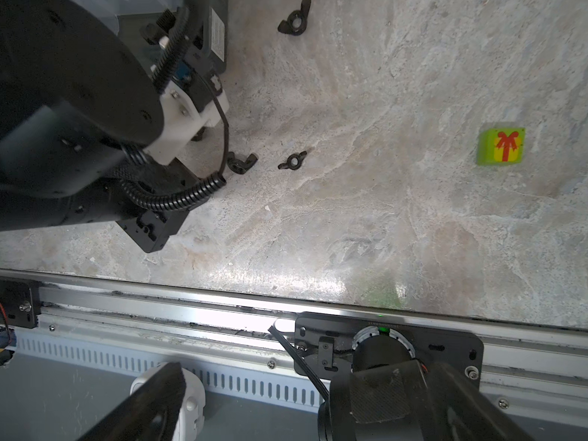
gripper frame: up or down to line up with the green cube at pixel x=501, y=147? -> Up.
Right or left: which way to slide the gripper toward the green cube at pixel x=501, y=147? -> Right.
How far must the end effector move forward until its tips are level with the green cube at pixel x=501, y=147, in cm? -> Approx. 17.4 centimeters.
